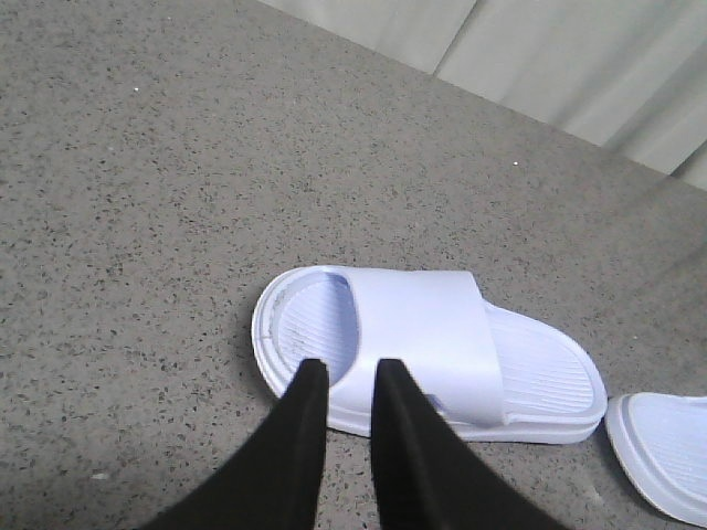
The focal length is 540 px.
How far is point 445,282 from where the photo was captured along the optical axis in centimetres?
31.4

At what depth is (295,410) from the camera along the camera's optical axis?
0.290 ft

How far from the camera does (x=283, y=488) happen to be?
6.8cm

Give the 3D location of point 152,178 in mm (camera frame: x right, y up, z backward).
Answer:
(-120, 39, -325)

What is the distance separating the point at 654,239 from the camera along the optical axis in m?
0.587

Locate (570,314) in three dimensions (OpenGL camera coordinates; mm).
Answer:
(172, -57, -437)

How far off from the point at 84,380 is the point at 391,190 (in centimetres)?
25.8

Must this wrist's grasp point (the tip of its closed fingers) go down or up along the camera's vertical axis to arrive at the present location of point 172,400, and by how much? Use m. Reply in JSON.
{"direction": "down", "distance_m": 0.040}

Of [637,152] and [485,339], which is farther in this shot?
[637,152]

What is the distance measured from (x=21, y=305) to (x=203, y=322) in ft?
0.267

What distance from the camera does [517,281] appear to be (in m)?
0.430

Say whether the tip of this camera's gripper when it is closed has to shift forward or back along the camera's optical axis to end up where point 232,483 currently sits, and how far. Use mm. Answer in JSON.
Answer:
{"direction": "back", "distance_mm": 47}

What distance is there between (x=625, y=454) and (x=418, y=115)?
325mm

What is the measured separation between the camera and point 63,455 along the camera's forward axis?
0.723 ft

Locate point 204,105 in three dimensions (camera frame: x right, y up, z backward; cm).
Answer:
(-10.5, 9.7, -38.6)

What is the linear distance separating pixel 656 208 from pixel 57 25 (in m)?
0.621

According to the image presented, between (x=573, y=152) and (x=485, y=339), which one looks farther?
(x=573, y=152)

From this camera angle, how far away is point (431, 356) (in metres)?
0.277

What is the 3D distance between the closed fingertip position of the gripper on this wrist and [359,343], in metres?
0.153

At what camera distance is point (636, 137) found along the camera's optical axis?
696 mm

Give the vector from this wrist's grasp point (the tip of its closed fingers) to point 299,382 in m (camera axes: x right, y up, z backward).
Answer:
(-0.009, 0.008, 0.018)

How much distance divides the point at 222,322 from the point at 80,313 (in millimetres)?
67

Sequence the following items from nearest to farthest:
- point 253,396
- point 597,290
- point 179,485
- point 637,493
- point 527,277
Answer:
1. point 179,485
2. point 253,396
3. point 637,493
4. point 527,277
5. point 597,290

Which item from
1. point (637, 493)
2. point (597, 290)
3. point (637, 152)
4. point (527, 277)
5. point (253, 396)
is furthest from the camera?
point (637, 152)

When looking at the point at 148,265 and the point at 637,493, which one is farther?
the point at 637,493

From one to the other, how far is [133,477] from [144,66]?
0.895 ft

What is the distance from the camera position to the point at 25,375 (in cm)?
23.1
